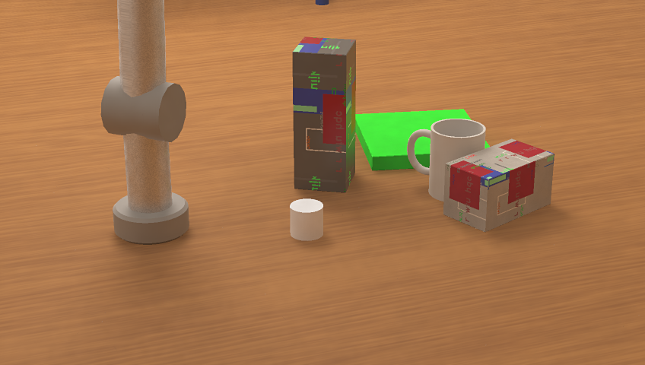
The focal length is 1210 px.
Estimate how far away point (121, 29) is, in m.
1.394
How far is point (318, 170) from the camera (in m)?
1.604
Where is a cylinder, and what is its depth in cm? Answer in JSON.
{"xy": [306, 220], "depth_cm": 146.6}
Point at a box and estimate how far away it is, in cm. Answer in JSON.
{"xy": [497, 184], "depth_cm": 148.4}
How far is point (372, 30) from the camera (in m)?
2.321
